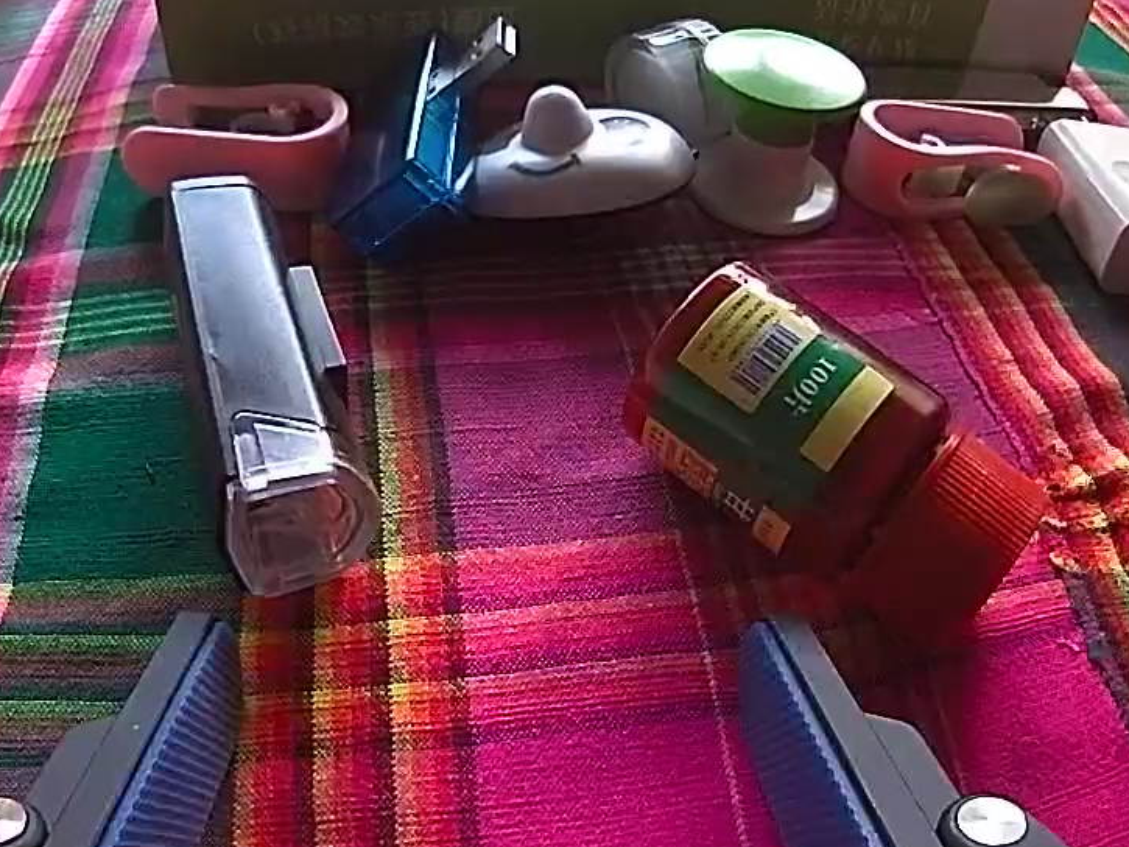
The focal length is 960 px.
Measure the width of the red-capped bottle located at (762, 404) from the image. -> About 3.0 centimeters.
